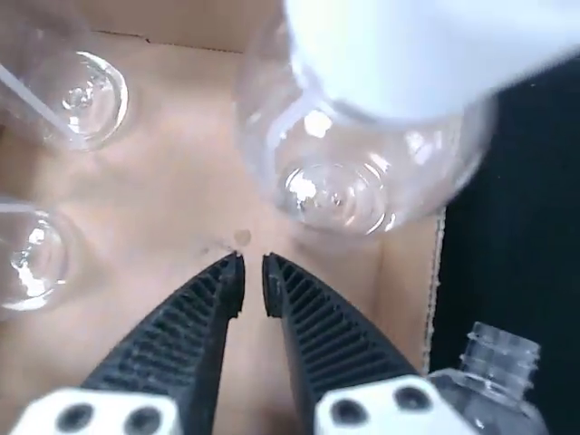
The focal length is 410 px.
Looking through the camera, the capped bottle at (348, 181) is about 5.8 inches away.
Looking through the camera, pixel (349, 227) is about 5.7 inches away.
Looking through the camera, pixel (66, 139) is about 6.2 inches away.
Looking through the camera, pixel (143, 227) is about 6.0 inches away.
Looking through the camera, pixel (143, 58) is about 6.3 inches away.
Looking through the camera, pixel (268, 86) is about 6.0 inches away.
